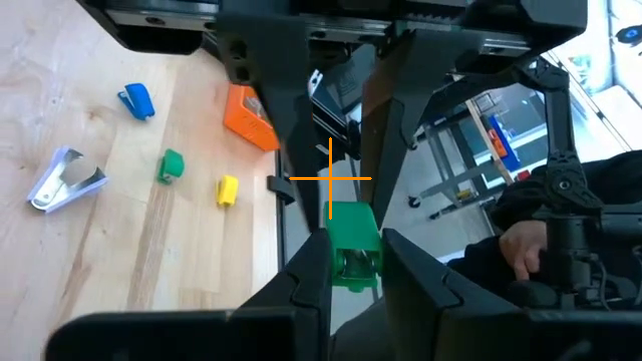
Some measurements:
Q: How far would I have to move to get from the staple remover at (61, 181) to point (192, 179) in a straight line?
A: I'd say 14 centimetres.
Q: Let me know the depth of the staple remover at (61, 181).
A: It's about 27 centimetres away.
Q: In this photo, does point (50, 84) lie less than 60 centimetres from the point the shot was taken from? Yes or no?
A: yes
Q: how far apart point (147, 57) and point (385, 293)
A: Estimated: 46 centimetres.
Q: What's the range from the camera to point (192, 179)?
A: Somewhere near 39 centimetres.
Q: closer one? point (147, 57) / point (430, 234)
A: Point (147, 57) is the nearer one.
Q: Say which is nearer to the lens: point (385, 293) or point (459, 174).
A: It looks like point (385, 293) is nearer.
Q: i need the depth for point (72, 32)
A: The depth is 35 centimetres.
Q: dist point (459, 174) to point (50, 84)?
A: Best guess: 354 centimetres.
